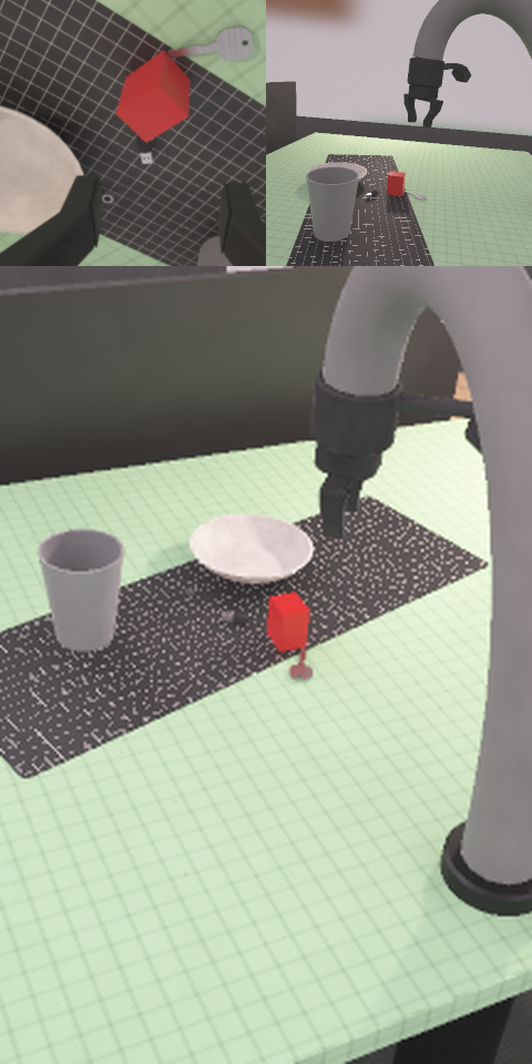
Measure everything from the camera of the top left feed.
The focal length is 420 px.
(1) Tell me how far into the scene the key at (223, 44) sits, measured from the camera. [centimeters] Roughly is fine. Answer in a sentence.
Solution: It's 27 centimetres away.
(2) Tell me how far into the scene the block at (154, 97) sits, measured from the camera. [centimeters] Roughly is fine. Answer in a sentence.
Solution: It's 26 centimetres away.
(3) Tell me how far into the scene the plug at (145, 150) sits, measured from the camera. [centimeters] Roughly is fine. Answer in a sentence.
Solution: It's 33 centimetres away.
